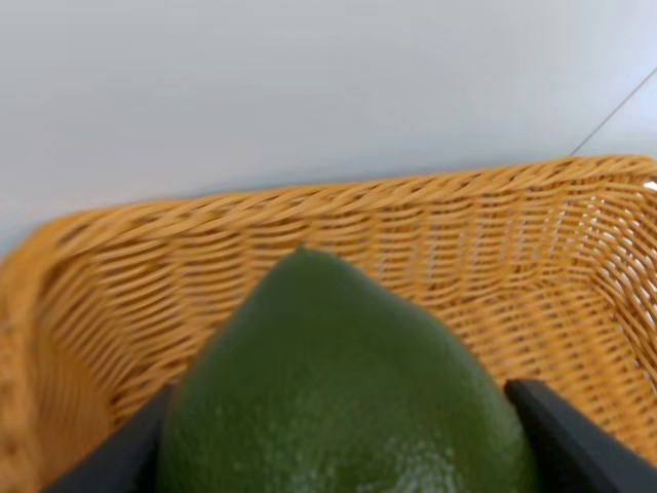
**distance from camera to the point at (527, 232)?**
300 millimetres

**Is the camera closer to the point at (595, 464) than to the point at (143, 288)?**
yes

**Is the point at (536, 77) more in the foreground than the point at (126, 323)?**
no

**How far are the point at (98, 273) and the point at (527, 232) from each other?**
194 millimetres

